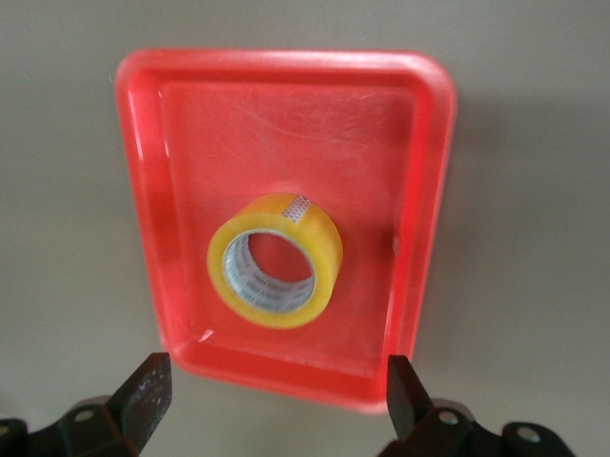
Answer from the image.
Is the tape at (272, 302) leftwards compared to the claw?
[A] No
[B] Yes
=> B
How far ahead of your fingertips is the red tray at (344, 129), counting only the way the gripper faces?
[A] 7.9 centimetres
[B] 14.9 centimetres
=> B
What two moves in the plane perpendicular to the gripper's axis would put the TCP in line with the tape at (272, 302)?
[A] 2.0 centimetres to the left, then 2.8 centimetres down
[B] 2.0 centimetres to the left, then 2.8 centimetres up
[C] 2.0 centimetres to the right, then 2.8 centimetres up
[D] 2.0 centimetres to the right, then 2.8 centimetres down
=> A
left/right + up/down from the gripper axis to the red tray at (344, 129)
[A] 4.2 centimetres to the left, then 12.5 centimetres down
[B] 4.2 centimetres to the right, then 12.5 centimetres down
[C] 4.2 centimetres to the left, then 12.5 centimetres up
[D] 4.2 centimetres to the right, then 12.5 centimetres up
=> D
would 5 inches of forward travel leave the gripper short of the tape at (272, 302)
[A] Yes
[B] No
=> A
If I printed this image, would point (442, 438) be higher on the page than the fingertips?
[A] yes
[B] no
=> B
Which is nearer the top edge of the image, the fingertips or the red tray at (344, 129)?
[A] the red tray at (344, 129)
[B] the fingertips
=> A
